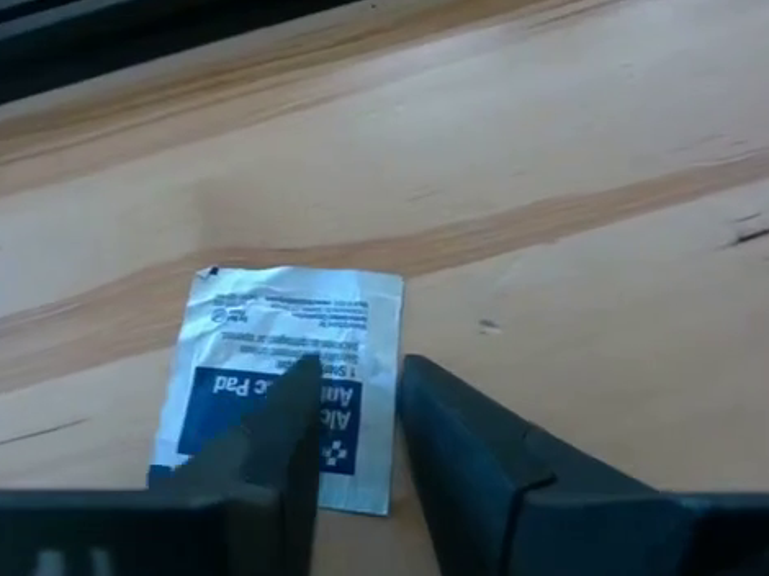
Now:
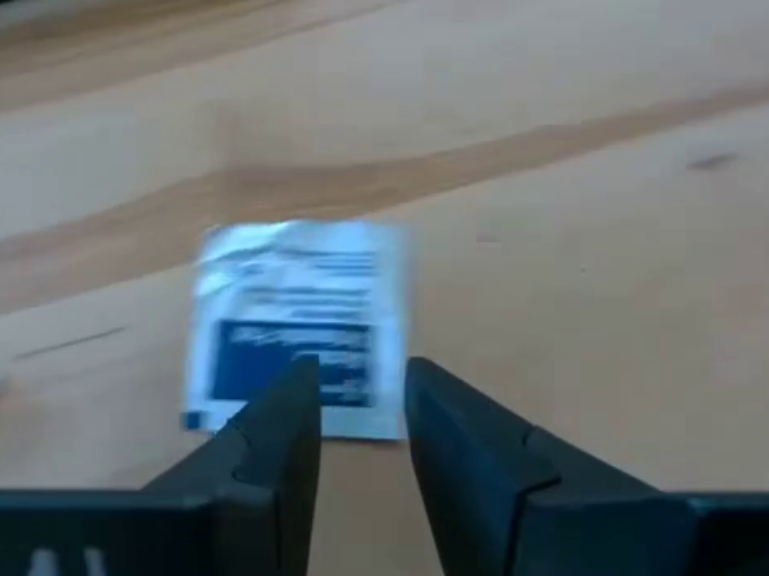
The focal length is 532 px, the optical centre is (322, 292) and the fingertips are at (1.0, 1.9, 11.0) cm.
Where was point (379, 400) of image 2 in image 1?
[369, 468]
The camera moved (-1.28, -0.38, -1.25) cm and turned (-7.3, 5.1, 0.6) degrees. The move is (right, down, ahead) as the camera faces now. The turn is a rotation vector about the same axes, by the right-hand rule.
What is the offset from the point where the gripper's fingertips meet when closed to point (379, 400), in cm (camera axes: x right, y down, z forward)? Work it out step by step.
Same point in image 1: (369, 468)
Lens distortion: small
Without the rotation = (369, 468) rotated by (7.3, -5.1, -0.6) degrees = (322, 395)
Disparity in x = 322 - 379 = -57 px
Pixels from centre = 322 - 322 = 0 px
Depth = (focal length × move right - pixels from centre × move ahead) / disparity = (532 × (-1.28) - 0 × (-1.25)) / (-57) = (-680.96 - 0) / (-57) = -680.96 / (-57) = 11.9 cm
Right of the camera = (x - centre x) × depth / focal length = (379 - 322) × 11.9 / 532 = 1.3 cm
Down from the camera = (y - centre y) × depth / focal length = (400 - 292) × 11.9 / 532 = 2.4 cm
From the fingertips = (right, down, depth) - fingertips = (1.3, 2.4, 11.9) - (1.0, 1.9, 11.0) = (0.3, 0.5, 0.9) cm
Between the fingers? maybe
